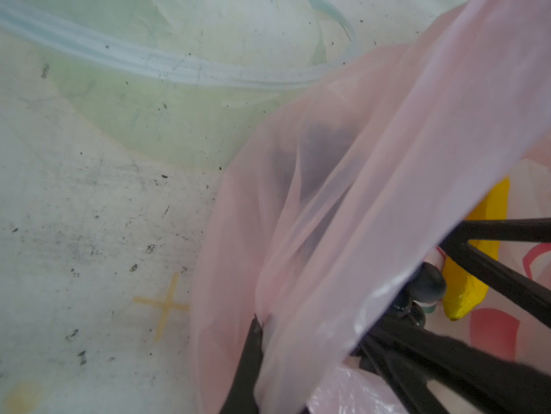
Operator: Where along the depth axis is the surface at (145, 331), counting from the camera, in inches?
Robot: About 4.7 inches
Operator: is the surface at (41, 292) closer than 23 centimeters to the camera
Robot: Yep
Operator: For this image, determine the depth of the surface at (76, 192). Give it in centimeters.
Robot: About 11.6 centimeters
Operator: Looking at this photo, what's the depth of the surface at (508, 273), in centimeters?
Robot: About 12.4 centimeters
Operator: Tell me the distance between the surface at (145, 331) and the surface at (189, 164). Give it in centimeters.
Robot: About 8.8 centimeters
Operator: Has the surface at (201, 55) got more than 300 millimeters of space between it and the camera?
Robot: Nope
